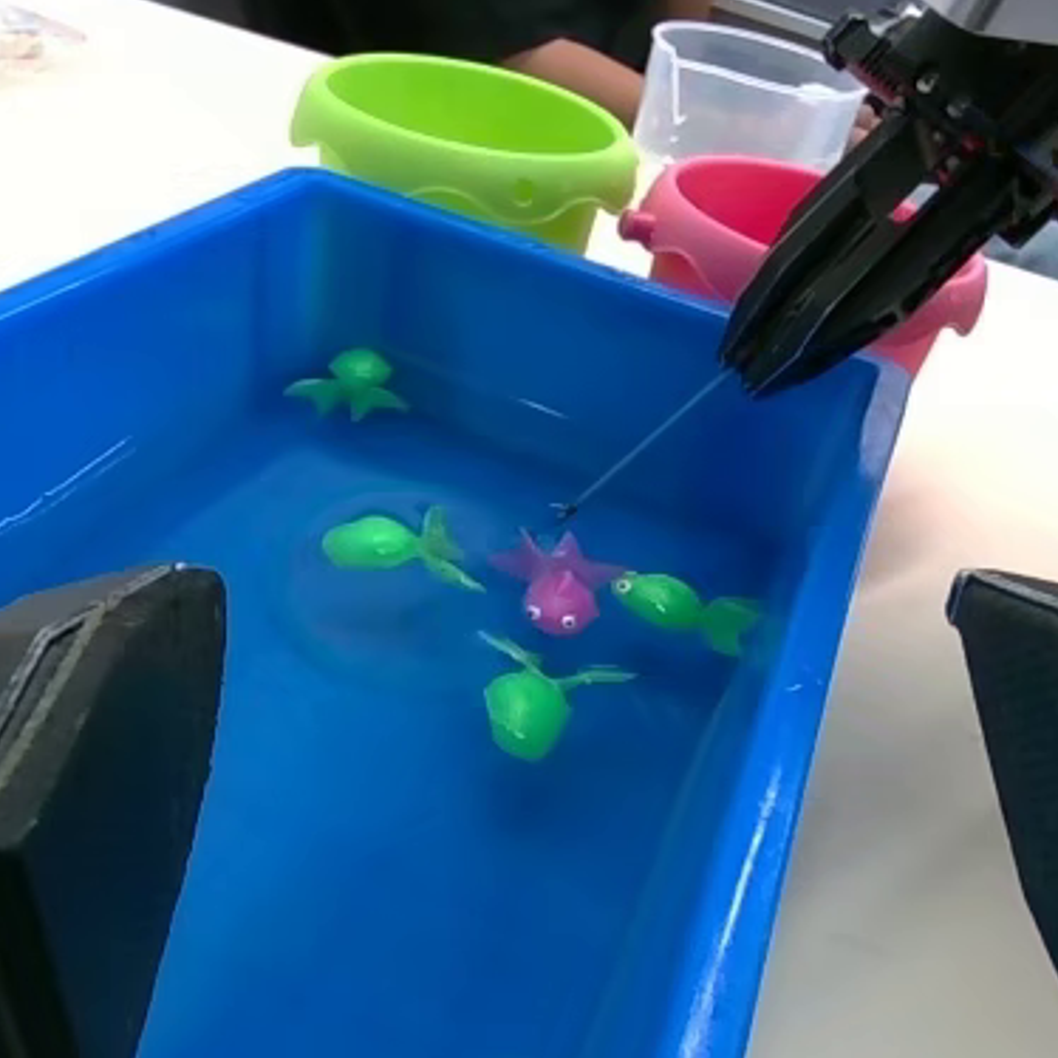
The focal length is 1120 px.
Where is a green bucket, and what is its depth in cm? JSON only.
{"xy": [547, 173], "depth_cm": 33.9}
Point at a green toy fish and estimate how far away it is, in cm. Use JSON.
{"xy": [357, 371], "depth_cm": 34.9}
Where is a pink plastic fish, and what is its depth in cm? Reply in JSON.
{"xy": [561, 578], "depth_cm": 29.7}
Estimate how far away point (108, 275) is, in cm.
25.2
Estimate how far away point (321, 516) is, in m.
0.312
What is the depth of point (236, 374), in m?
0.327
